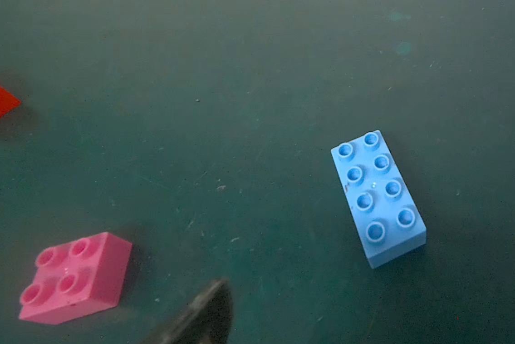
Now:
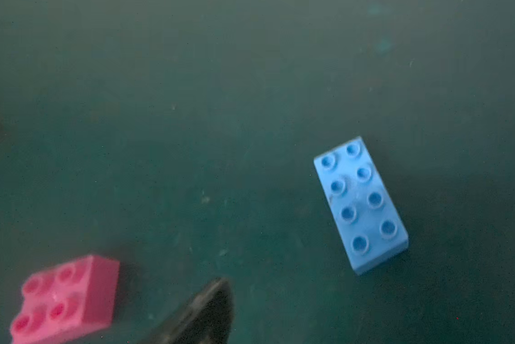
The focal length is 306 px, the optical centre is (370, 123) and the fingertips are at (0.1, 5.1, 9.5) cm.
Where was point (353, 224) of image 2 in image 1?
[369, 211]
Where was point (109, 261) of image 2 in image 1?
[122, 240]
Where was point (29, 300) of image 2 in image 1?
[41, 270]
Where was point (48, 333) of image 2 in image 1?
[56, 306]
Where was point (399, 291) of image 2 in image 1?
[415, 287]
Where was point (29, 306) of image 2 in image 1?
[41, 277]
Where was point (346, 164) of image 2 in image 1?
[363, 153]
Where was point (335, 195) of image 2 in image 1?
[351, 183]
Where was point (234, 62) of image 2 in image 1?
[258, 61]
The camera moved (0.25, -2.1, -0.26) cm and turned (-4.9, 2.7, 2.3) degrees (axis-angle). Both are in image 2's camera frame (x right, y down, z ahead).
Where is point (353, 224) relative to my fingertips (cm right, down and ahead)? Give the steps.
In image 1: (369, 211)
Lens distortion: small
Corrected for the turn = (369, 211) rotated by (4.9, -2.7, -2.3) degrees = (358, 184)
Shift in y = 184 − 224 = -40 px
Pixels from centre = 184 − 123 = 61 px
Depth = (focal length × move down − pixels from centre × move ahead) ÷ shift = (306 × (-2.1) − 61 × (-0.26)) ÷ (-40) = (-642.6 − (-15.86)) ÷ (-40) = -626.74 ÷ (-40) = 15.7 cm
Right of the camera ≈ -0.9 cm
Down from the camera ≈ 4.8 cm
From the fingertips = (right, down, depth) − fingertips = (-0.9, 4.8, 15.7) − (0.1, 5.1, 9.5) = (-1.0, -0.3, 6.2) cm
Would the fingertips close on that exact spot? no
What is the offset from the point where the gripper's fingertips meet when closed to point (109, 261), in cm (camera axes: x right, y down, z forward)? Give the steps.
In image 1: (122, 240)
Lens distortion: small
Corrected for the turn = (122, 240) rotated by (4.9, -2.7, -2.3) degrees = (110, 225)
Shift in y = 225 − 261 = -36 px
Pixels from centre = 225 − 123 = 102 px
Depth = (focal length × move down − pixels from centre × move ahead) ÷ shift = (306 × (-2.1) − 102 × (-0.26)) ÷ (-36) = (-642.6 − (-26.52)) ÷ (-36) = -616.08 ÷ (-36) = 17.1 cm
Right of the camera ≈ -14.7 cm
Down from the camera ≈ 7.2 cm
From the fingertips = (right, down, depth) − fingertips = (-14.7, 7.2, 17.1) − (0.1, 5.1, 9.5) = (-14.8, 2.1, 7.6) cm
Would the fingertips close on that exact spot? no
